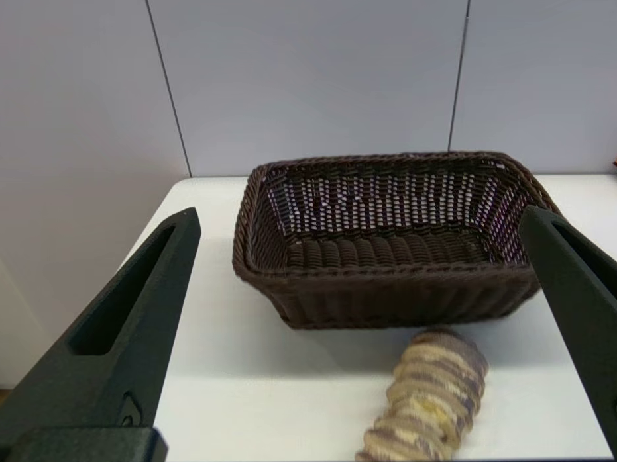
Q1. Tell me the distance between the camera and the empty basket at column 394, row 299.
A1. roughly 37.0 cm

Q2. Tell me how far it is between the empty basket at column 394, row 299 and the spot at pixel column 376, row 39.
A2. roughly 35.4 cm

Q3. Quick one: the spot at pixel column 215, row 253 or the long bread at column 430, row 398, which is farther out from the camera?
A3. the spot at pixel column 215, row 253

Q4. Out of the spot at pixel column 215, row 269 and the spot at pixel column 555, row 139, which one is the farther away?
A4. the spot at pixel column 555, row 139

Q5. What's the z-distance of the spot at pixel column 376, row 39 from the camera?
A5. roughly 54.7 cm

